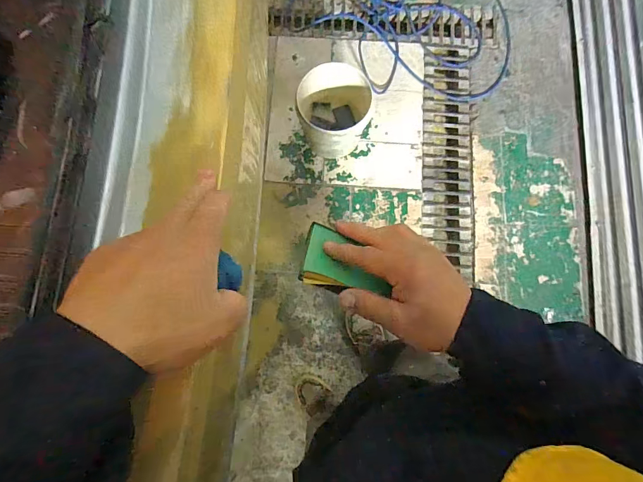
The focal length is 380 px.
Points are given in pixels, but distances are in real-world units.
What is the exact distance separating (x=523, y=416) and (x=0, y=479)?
1.249 feet

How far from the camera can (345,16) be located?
5.600ft

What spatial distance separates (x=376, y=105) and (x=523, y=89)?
65.5cm

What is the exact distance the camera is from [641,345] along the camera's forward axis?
1318 mm

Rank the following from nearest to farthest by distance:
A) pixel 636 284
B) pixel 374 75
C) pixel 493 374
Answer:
pixel 493 374 → pixel 636 284 → pixel 374 75

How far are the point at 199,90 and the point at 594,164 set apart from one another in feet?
5.784

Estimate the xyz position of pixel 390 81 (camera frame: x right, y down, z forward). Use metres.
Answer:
(0.297, -0.691, 1.650)

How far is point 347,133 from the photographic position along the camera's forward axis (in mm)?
1521

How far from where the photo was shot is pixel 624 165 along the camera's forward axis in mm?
1435

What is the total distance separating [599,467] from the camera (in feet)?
0.747

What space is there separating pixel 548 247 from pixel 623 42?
0.841 meters

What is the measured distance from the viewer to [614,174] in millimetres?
1483

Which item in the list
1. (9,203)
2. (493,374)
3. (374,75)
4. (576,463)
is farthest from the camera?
(374,75)

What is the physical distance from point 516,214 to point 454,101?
55.7 cm

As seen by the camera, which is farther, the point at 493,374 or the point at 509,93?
the point at 509,93

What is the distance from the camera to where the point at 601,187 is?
154.5 centimetres

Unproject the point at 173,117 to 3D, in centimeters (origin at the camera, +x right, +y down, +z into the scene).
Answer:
(-13.6, -11.3, 35.0)

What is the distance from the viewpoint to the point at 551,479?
0.744 feet

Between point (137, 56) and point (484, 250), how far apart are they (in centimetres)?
147.1

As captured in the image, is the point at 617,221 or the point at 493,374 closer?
the point at 493,374

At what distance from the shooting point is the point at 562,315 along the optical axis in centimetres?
152.8

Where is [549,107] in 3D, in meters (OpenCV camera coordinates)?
(1.020, -0.595, 1.705)
